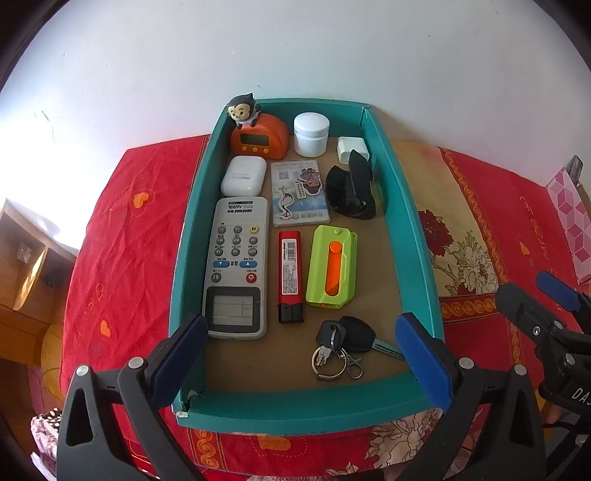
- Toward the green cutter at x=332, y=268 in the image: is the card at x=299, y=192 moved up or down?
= down
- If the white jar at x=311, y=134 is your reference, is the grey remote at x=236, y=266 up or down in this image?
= down
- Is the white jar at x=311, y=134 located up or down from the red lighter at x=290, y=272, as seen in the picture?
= up
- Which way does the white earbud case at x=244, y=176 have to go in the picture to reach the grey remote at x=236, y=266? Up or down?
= down
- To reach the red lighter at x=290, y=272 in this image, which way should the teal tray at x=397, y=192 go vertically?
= down
